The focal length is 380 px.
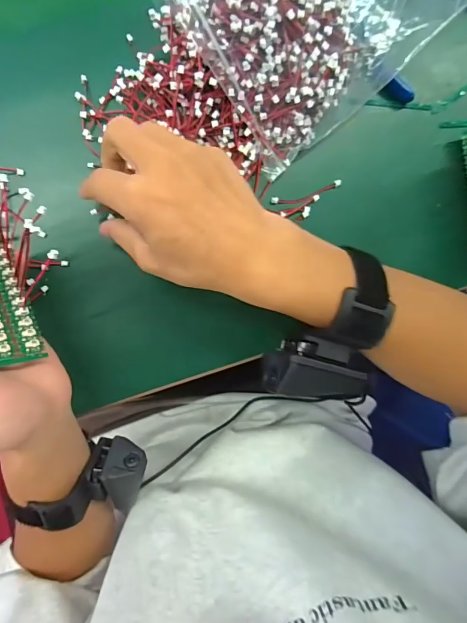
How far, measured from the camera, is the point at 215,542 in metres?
0.286

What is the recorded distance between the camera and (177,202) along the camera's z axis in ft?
0.664

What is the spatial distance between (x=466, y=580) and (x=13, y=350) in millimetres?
299

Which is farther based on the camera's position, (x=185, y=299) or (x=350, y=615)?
(x=185, y=299)

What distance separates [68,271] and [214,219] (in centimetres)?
14.7

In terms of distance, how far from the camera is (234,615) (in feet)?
0.784

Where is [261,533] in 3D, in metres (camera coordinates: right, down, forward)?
(0.018, 0.167, 0.289)

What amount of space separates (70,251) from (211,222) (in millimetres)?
143

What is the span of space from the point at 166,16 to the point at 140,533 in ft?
1.198

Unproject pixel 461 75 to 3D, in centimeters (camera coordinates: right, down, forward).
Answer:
(17.6, -18.8, 33.0)

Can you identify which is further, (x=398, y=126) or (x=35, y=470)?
(x=398, y=126)

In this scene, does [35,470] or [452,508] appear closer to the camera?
[35,470]

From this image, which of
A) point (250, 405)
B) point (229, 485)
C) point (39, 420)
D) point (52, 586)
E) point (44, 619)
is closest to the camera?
point (39, 420)

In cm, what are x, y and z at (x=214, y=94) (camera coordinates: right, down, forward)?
(-1.7, -15.5, 26.9)

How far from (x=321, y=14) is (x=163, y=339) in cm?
25.4

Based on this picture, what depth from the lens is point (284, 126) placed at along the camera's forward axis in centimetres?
29.1

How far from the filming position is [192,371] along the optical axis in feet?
1.023

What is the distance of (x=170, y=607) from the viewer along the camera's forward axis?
0.778ft

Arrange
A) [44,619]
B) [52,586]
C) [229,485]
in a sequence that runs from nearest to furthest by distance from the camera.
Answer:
[44,619] < [52,586] < [229,485]

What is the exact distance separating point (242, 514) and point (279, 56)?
1.120 feet

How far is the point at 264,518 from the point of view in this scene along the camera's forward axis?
11.86 inches

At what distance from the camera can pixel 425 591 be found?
0.840 feet

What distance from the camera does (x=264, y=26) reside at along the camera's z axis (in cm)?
25.3
